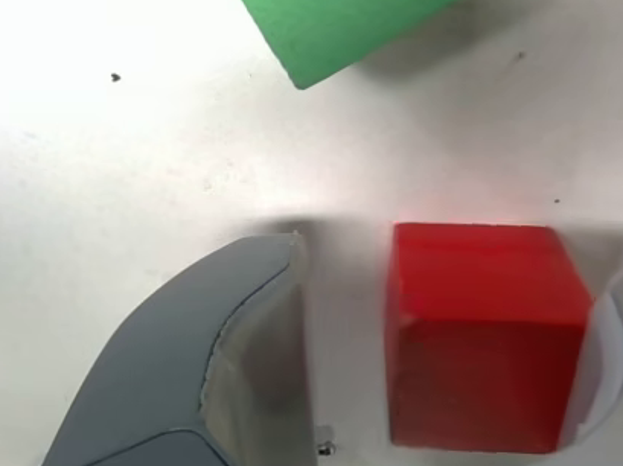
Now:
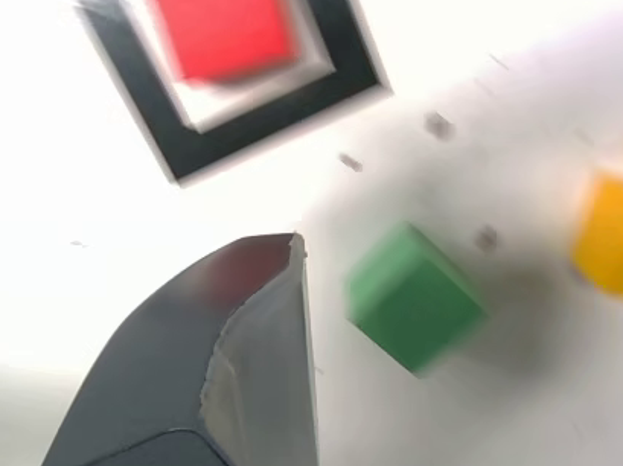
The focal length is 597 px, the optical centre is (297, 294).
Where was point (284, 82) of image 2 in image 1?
out of view
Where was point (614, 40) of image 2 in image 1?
out of view
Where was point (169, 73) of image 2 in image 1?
out of view
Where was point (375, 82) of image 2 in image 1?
out of view
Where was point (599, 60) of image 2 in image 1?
out of view
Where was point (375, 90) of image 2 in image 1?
out of view
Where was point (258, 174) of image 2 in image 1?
out of view
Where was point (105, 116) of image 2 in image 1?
out of view
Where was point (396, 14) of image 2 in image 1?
out of view
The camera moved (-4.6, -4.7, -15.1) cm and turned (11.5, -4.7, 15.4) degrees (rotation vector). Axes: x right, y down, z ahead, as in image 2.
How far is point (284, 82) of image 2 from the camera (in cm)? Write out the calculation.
Same point in image 1: out of view, so can't triangulate
Depth by eye ≈ 23.8 cm
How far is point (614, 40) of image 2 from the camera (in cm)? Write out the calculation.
Same point in image 1: out of view, so can't triangulate
Depth by eye ≈ 22.8 cm
